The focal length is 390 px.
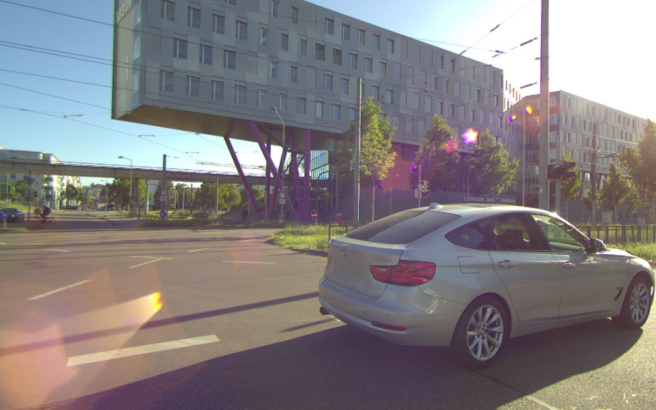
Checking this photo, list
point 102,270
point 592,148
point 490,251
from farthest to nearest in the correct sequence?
1. point 592,148
2. point 102,270
3. point 490,251

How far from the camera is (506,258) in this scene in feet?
12.5

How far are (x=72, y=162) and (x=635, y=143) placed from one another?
64.3 m

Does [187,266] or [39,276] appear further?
[187,266]

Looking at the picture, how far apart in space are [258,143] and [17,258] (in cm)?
3948

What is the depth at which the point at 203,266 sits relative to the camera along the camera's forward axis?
8.91 m

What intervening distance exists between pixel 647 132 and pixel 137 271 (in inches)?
1086

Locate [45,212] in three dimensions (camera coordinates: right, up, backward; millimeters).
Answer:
(-24095, -623, -34030)

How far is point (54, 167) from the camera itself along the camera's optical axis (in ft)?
181

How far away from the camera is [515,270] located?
383cm

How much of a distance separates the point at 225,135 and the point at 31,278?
52953 millimetres

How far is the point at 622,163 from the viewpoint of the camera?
74.5 feet

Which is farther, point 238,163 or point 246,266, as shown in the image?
point 238,163

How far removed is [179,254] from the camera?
11.0 m

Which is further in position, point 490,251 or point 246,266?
point 246,266

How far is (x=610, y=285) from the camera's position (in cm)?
469

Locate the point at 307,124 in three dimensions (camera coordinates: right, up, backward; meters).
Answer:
(-2.61, 10.20, -51.29)

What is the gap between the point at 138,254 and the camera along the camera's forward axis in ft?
35.9

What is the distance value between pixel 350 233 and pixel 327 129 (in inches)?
1995

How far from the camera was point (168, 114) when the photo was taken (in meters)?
46.9

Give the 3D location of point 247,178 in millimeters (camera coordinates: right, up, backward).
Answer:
(-14160, 4504, -69476)

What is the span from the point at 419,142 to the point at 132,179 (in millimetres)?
50577

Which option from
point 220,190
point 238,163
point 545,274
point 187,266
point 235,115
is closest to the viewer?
point 545,274
